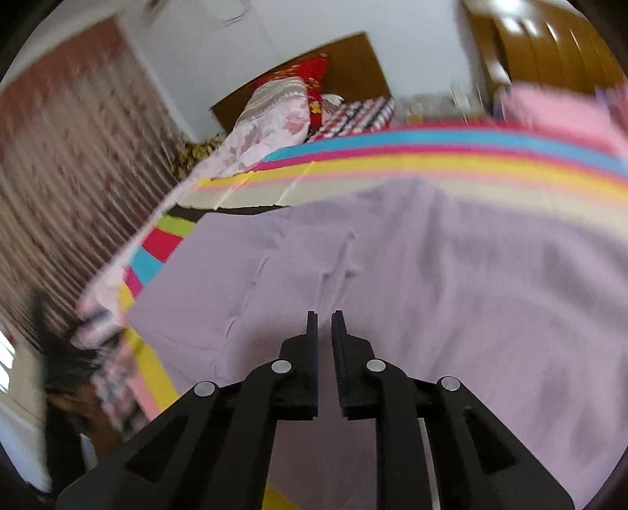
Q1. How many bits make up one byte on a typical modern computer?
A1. Eight bits

Q2. distance from camera to the lilac pants at pixel (412, 275), in centimetres?
A2. 17.8 centimeters

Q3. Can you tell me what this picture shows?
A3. A black two-fingered gripper is held in front of a light purple garment spread on a bed with a colorful striped cover, in a bedroom with curtains and wooden headboards.

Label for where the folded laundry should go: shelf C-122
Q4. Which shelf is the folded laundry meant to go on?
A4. Shelf C-122

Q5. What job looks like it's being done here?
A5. Probably folding or handling clothes

